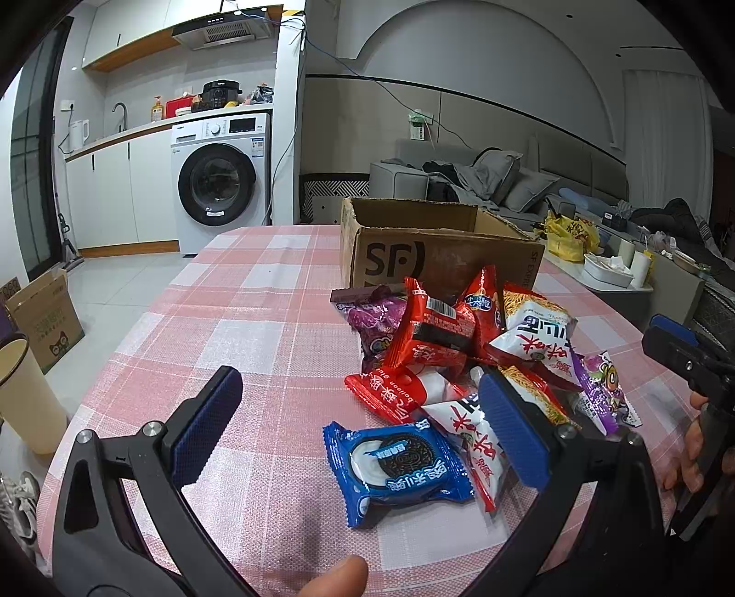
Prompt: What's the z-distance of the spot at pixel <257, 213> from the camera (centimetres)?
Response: 184.2 cm

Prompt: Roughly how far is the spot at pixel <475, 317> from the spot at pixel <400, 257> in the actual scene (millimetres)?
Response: 109 mm

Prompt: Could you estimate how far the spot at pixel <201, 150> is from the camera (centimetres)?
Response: 156.8 cm

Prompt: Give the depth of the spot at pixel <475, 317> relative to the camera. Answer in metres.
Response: 0.286 m

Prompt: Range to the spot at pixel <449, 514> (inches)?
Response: 5.9 in

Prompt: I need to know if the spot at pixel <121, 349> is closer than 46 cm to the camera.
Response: yep

